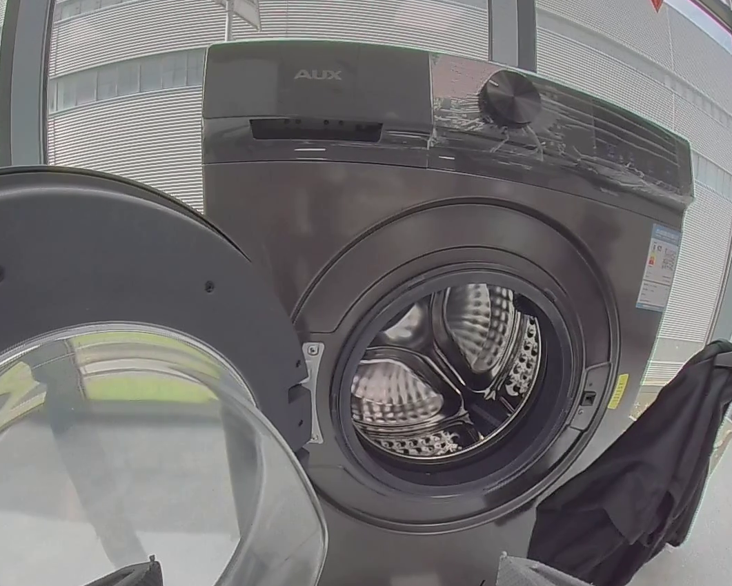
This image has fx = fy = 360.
Pixel (632,407) lies at roughly forty-six centimetres from the camera.
A straight line from pixel (343,151) to pixel (555,257) would be twenty-six centimetres long.
Pixel (523,440) and pixel (459,237) sit about thirty-one centimetres from each other.
The range from the camera to pixel (577,399) is forty-five centimetres.
The nearer to the camera, of pixel (535,277) and pixel (343,151), is pixel (343,151).
Between pixel (577,399) and pixel (632,407), the distance is twelve centimetres.
